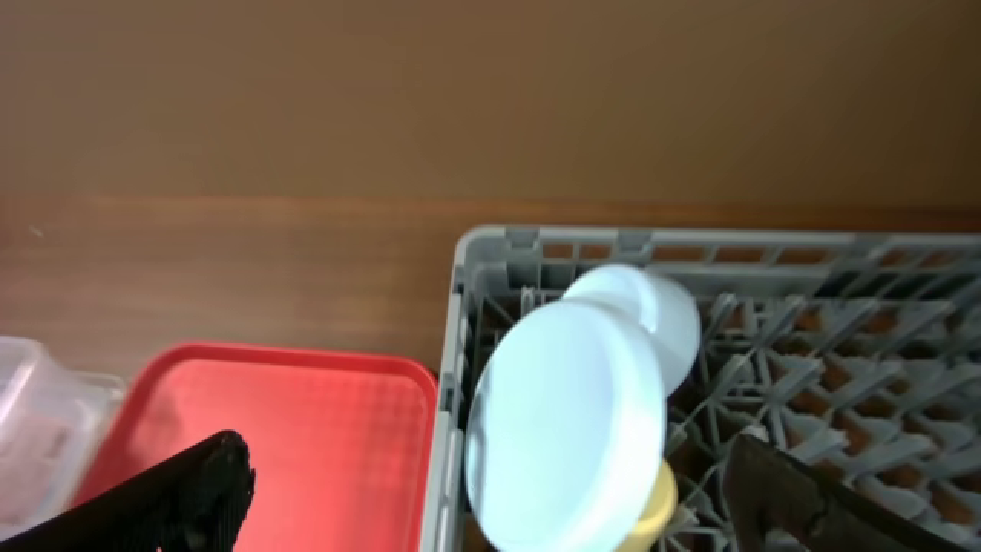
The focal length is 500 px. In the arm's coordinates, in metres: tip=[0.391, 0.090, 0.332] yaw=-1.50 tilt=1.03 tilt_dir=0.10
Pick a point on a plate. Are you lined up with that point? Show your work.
Plate: at (566, 414)
Spot straight below the gripper: below the picture
Offset right in the picture ≈ 0.040 m
Offset up in the picture ≈ 0.077 m
Picture right, in the arm's axes = (cos(yaw), sin(yaw)) = (cos(-1.50), sin(-1.50)) = (0.071, -0.997)
Picture up, in the arm's axes = (-sin(yaw), cos(yaw)) = (0.997, 0.071)
Move = offset right · picture right + offset up · picture up = 0.040 · (0.071, -0.997) + 0.077 · (0.997, 0.071) = (0.080, -0.034) m
New position = tip + move = (0.391, 0.090) + (0.080, -0.034) = (0.471, 0.056) m
Distance to move = √(0.080² + (-0.034)²) = 0.087 m
Lined up (within 0.02 m)? 0.087 ≥ 0.02, so no
